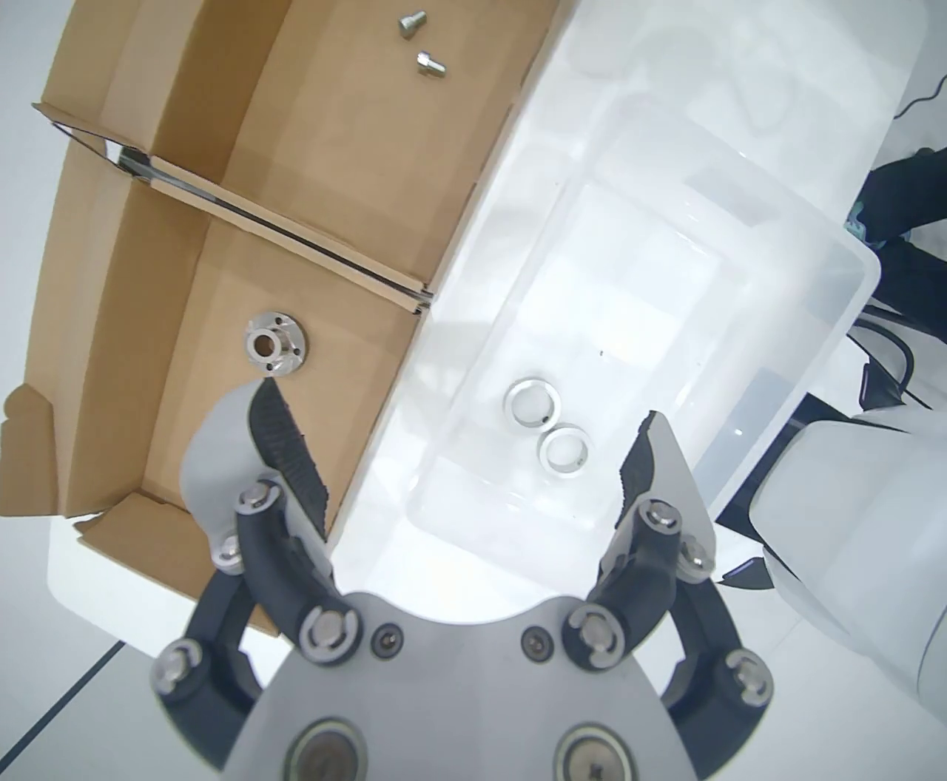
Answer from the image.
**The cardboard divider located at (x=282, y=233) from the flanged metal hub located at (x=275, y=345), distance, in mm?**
95 mm

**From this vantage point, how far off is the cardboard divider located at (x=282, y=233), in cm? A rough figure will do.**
23 cm

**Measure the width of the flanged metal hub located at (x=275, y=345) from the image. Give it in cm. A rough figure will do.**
5 cm

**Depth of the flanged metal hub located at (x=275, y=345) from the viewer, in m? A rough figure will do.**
0.29 m

